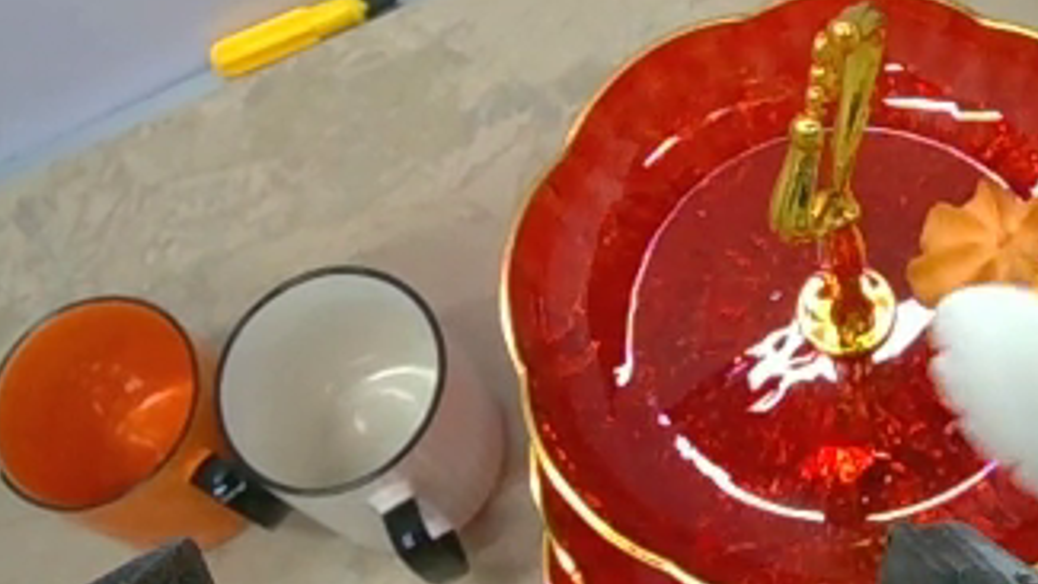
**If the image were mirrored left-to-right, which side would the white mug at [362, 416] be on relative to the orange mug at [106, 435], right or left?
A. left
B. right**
A

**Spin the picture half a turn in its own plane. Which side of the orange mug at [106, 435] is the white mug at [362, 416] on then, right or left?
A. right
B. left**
B

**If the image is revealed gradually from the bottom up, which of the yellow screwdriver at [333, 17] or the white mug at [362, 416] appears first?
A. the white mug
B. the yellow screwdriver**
A

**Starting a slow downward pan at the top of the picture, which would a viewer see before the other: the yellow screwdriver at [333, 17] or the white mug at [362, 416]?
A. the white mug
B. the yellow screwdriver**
B

